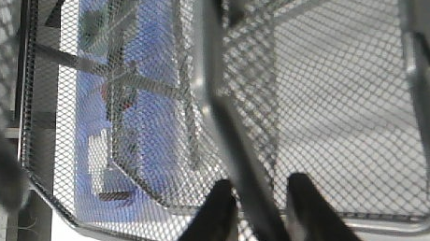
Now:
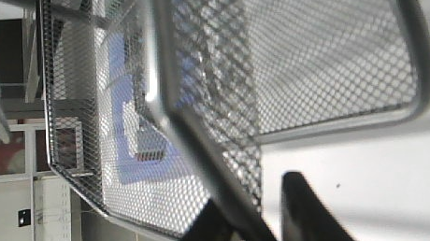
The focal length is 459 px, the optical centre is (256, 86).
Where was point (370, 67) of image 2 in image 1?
[373, 174]
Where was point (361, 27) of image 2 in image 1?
[367, 134]
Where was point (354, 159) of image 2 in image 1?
out of view
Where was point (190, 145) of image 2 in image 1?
on the gripper
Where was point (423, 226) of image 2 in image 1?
out of view
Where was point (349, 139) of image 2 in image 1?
hidden
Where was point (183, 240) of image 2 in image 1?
on the gripper
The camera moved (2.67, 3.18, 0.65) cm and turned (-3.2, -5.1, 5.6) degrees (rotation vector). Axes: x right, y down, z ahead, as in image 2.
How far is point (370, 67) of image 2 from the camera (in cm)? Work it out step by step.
Same point in image 1: (373, 174)
Lens distortion: small
Without the rotation = (373, 174) rotated by (3.2, 5.1, -5.6) degrees = (423, 136)
Parallax in y = 136 - 67 = 69 px
Pixels from centre = 136 - 86 = 50 px
Depth = (focal length · move down - pixels from centre · move ahead) / parallax = (459 · 3.18 - 50 · 0.65) / 69 = (1459.62 - 32.5) / 69 = 1427.12 / 69 = 20.7 cm
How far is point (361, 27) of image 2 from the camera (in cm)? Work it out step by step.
Same point in image 1: (367, 134)
Lens distortion: small
Without the rotation = (367, 134) rotated by (3.2, 5.1, -5.6) degrees = (414, 96)
Parallax in y = 96 - 27 = 69 px
Pixels from centre = 96 - 86 = 10 px
Depth = (focal length · move down - pixels from centre · move ahead) / parallax = (459 · 3.18 - 10 · 0.65) / 69 = (1459.62 - 6.5) / 69 = 1453.12 / 69 = 21.1 cm
